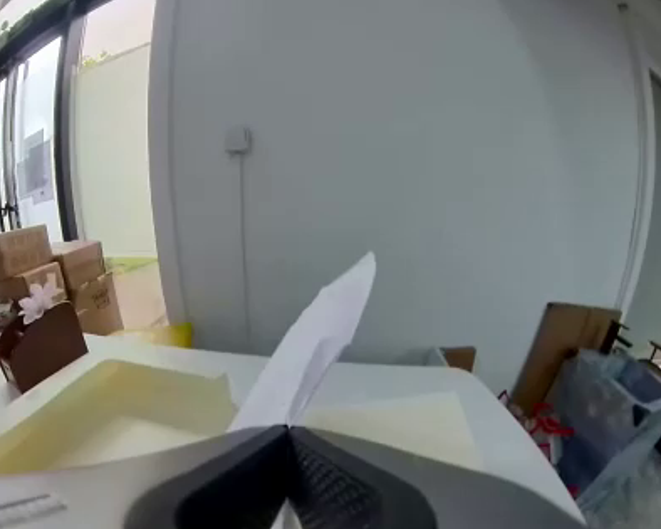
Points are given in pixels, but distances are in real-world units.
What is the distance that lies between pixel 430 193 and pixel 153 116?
3.497ft

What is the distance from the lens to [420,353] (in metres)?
1.032

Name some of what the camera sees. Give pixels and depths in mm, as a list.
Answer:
- paper (319, 331): 142 mm
- box (83, 407): 207 mm

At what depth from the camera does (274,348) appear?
3.357 ft

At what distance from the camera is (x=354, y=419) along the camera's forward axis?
0.260 metres

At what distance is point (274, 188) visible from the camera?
0.881m

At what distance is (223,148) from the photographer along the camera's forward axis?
84.3 cm

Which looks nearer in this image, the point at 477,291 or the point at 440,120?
the point at 440,120

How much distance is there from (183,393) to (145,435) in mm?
81

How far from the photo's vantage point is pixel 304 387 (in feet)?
0.407

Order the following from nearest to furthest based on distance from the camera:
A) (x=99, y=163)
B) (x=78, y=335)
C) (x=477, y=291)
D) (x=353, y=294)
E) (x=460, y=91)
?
(x=353, y=294) → (x=78, y=335) → (x=460, y=91) → (x=477, y=291) → (x=99, y=163)

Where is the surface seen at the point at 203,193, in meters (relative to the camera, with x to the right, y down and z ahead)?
(-0.465, -0.278, 0.877)

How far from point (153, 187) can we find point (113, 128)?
2.469 ft

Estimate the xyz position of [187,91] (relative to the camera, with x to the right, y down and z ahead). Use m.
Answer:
(-0.505, -0.673, 0.786)

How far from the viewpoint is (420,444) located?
209 millimetres

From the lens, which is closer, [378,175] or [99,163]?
[378,175]

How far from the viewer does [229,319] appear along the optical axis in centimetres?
99.2

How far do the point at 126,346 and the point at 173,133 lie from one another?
81.2cm
